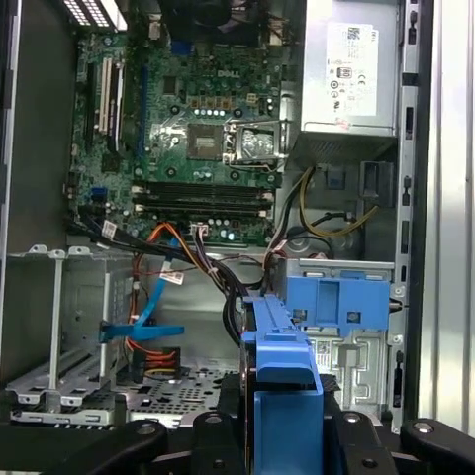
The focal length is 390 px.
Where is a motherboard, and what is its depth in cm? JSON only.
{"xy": [158, 99], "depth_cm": 46.3}
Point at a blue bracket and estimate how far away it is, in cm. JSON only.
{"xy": [288, 406], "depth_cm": 11.9}
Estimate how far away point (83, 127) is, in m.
0.46
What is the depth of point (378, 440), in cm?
9.9
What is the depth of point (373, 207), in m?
0.40
